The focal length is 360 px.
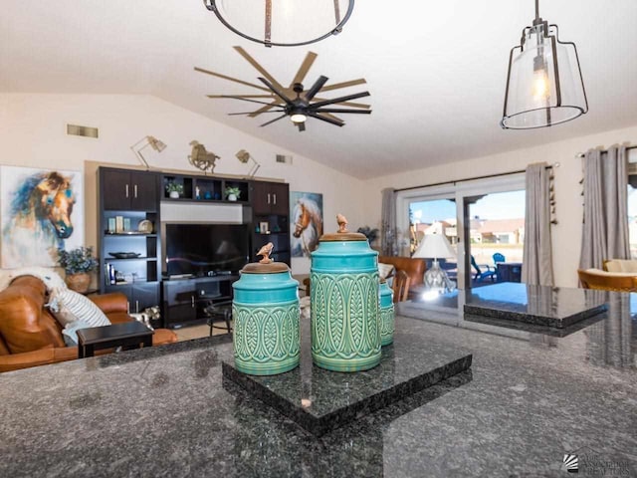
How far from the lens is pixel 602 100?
3561 millimetres

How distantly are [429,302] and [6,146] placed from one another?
4971mm

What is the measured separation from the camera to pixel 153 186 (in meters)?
4.76

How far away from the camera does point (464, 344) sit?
40.0 inches

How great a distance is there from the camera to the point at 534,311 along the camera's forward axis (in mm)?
1286

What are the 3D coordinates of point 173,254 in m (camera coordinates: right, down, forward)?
(-2.02, 0.22, 5.01)

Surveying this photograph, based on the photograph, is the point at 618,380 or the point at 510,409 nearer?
the point at 510,409

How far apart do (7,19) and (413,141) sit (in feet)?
14.5

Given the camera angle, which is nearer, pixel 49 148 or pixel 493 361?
pixel 493 361

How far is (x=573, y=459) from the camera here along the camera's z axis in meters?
0.47

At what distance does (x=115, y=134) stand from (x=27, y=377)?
4.75m

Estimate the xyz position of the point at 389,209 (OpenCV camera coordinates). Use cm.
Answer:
(130, -54, 657)

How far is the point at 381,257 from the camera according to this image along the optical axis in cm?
609

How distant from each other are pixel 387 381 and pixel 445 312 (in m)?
0.92

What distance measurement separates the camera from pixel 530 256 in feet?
15.5

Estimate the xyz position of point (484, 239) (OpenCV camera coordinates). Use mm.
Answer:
(2560, 8, 5555)

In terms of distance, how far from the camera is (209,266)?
5.30 meters

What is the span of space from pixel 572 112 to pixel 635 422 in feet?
3.78

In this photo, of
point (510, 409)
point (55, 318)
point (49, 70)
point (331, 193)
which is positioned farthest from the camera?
point (331, 193)

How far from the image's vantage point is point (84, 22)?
9.96 feet

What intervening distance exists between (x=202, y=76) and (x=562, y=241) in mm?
4903

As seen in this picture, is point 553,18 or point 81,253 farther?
point 81,253

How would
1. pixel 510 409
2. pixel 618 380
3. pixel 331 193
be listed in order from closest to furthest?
pixel 510 409
pixel 618 380
pixel 331 193
